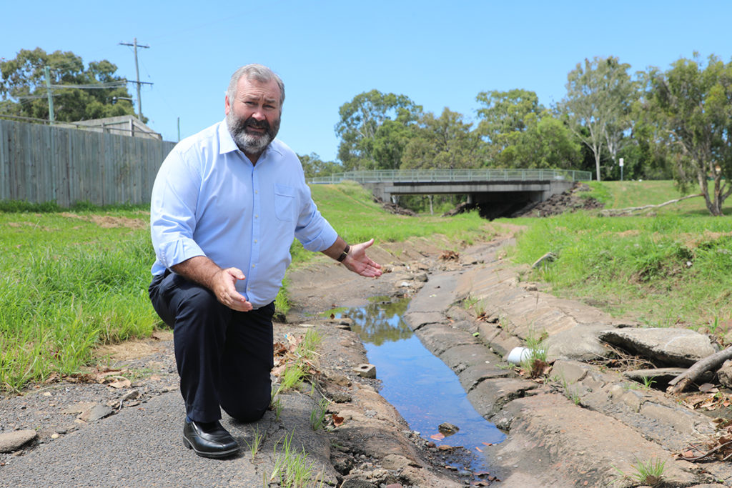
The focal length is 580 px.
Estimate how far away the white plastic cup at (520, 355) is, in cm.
588.3
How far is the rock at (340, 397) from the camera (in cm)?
452.3
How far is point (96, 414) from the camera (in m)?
3.42
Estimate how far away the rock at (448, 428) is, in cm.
479.7
